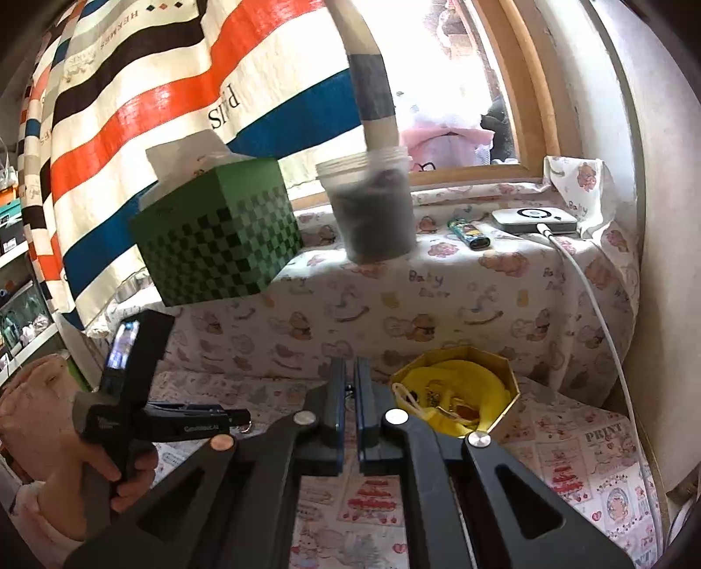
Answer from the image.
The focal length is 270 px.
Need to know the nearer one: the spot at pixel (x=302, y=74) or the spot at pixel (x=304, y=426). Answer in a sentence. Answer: Of the spot at pixel (x=304, y=426) and the spot at pixel (x=302, y=74), the one nearer the lens is the spot at pixel (x=304, y=426).
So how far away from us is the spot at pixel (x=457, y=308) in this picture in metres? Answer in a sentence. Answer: The estimated depth of the spot at pixel (x=457, y=308) from the camera is 0.230 metres.
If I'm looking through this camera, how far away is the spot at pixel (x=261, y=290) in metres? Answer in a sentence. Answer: The range from the camera to the spot at pixel (x=261, y=290) is 0.256 metres.
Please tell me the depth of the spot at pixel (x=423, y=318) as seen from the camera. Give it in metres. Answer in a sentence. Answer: From the viewpoint of this photo, the spot at pixel (x=423, y=318) is 0.249 metres away.
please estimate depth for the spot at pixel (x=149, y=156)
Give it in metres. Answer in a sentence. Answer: The distance between the lens and the spot at pixel (x=149, y=156) is 0.238 metres.
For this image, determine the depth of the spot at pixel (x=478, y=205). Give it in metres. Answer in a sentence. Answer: The depth at the spot at pixel (x=478, y=205) is 0.283 metres.
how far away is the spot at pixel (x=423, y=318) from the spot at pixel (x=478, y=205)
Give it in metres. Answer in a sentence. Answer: Measured in 3D, the distance from the spot at pixel (x=478, y=205) to the spot at pixel (x=423, y=318) is 0.159 metres.
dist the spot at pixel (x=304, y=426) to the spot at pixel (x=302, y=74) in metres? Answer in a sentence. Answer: In the real scene, the spot at pixel (x=304, y=426) and the spot at pixel (x=302, y=74) are separated by 0.275 metres, point to point.
